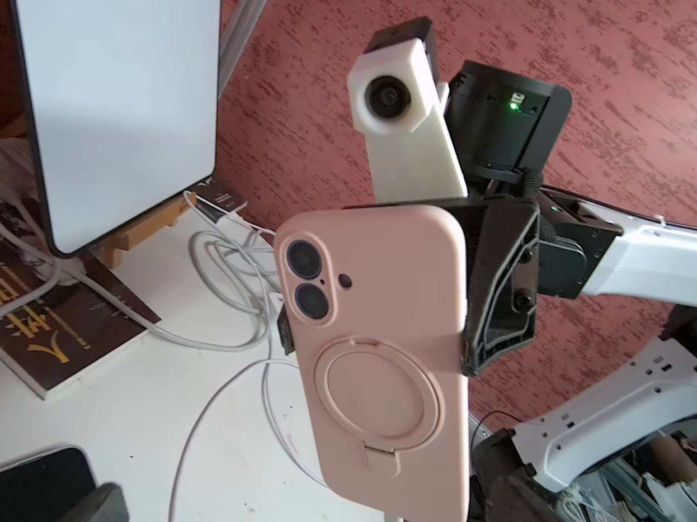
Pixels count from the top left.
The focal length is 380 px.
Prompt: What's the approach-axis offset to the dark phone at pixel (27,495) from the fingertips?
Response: Still 4.3 in.

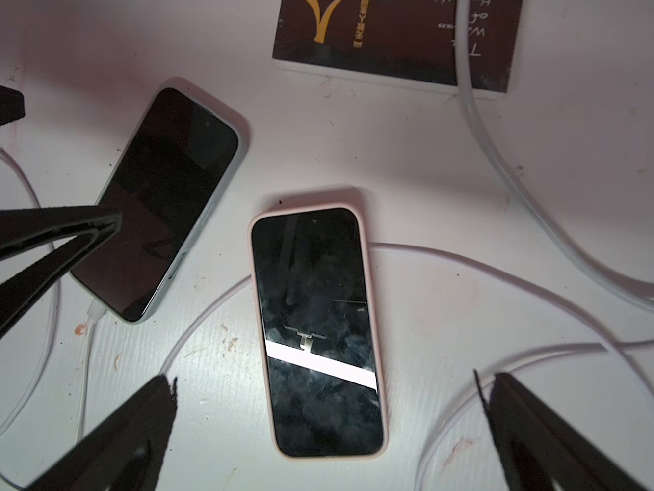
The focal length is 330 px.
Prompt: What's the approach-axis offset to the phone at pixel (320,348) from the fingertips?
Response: Still 3.4 in.

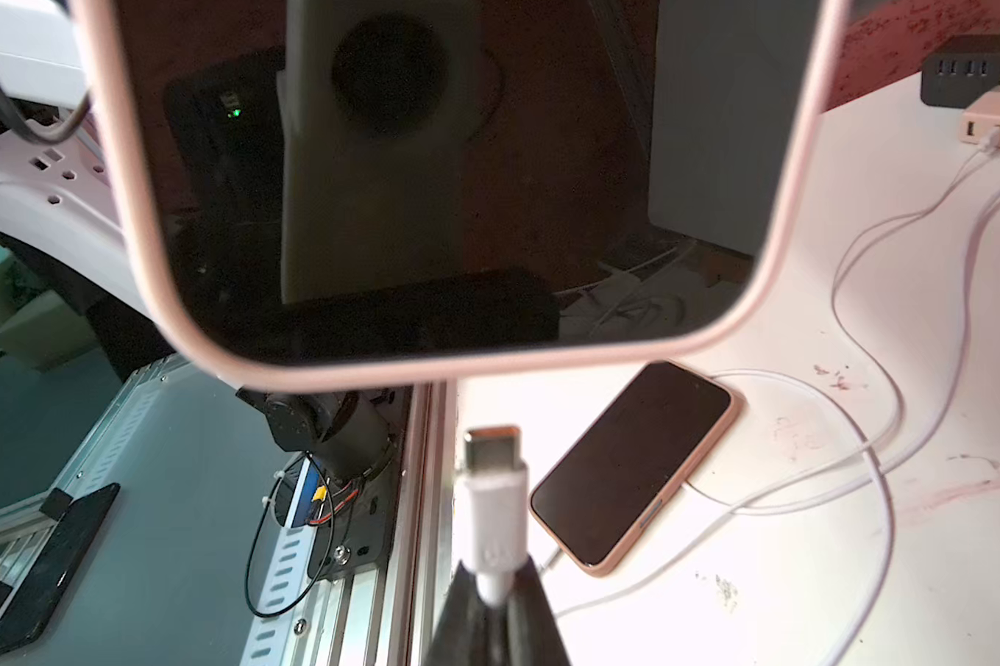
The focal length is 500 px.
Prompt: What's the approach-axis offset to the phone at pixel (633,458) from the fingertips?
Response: Still 7.6 in.

